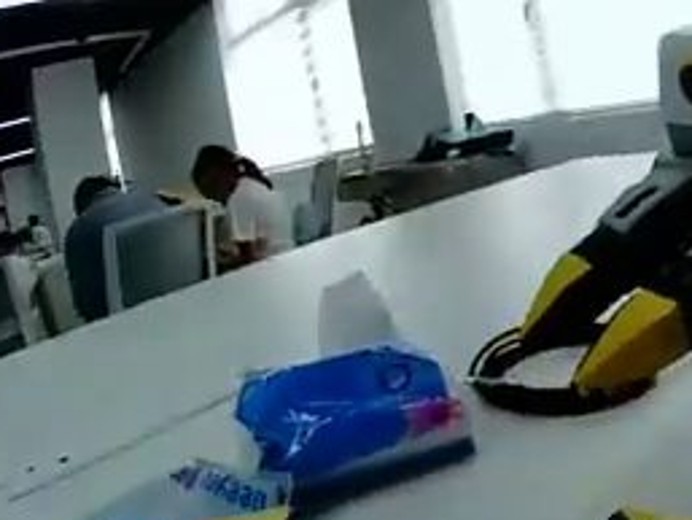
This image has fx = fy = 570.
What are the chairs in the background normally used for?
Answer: They are normally used for sitting on.
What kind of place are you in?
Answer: I'm in an indoor room that looks like an office or workspace, with large bright windows.
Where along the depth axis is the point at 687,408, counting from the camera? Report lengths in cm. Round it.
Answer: 28 centimetres
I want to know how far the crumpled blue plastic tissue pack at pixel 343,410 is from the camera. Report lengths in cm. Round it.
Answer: 31 centimetres
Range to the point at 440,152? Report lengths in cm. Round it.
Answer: 260 centimetres
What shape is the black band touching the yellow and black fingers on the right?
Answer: A round ring
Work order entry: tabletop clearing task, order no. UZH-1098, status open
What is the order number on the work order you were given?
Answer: The order number is UZH-1098.
